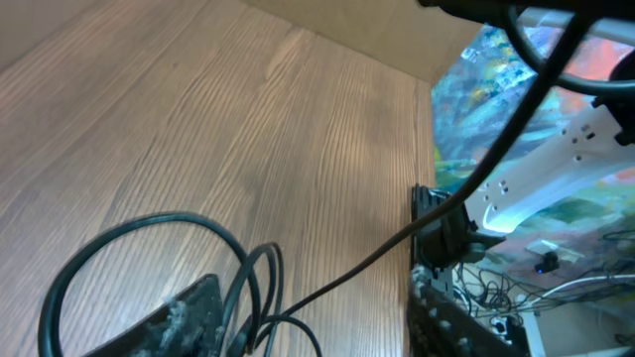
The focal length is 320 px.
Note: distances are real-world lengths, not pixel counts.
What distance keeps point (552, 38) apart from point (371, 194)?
623mm

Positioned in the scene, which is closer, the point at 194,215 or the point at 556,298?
the point at 194,215

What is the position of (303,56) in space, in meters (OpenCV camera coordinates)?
(-0.039, -0.308, 0.805)

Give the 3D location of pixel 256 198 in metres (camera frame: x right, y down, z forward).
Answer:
(-0.104, 0.033, 0.542)

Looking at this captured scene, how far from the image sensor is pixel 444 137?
3.638 ft

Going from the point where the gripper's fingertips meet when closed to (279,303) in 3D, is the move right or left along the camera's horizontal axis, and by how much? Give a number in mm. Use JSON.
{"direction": "left", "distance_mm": 55}

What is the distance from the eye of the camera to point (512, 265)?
1.649m

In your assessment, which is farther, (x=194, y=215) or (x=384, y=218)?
(x=384, y=218)

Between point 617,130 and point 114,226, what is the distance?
595mm

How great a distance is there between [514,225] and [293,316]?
32.4cm

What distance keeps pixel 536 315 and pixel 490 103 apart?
1299 millimetres

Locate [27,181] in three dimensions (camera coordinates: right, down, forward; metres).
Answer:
(-0.400, 0.004, 0.437)

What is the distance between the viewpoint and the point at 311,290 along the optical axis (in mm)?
488

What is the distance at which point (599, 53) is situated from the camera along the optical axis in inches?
30.96

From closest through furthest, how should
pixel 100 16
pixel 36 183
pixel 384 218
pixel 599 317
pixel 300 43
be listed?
pixel 36 183, pixel 384 218, pixel 100 16, pixel 300 43, pixel 599 317

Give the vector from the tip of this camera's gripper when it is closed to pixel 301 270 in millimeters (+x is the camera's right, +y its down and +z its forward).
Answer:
(-26, 108, 404)

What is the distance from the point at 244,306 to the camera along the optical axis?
443 mm

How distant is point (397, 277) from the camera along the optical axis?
0.551 m

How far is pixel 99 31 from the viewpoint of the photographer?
627 millimetres

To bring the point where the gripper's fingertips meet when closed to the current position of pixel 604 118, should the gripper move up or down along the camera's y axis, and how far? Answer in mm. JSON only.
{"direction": "up", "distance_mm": 93}

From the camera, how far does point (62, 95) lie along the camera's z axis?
52.5 centimetres

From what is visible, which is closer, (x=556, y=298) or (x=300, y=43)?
(x=300, y=43)

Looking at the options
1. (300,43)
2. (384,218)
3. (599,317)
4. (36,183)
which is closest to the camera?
(36,183)

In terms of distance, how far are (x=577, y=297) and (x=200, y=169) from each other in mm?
1689

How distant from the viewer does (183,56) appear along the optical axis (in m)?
0.666

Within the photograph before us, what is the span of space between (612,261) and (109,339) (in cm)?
188.6

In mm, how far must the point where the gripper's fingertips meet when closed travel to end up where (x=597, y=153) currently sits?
363
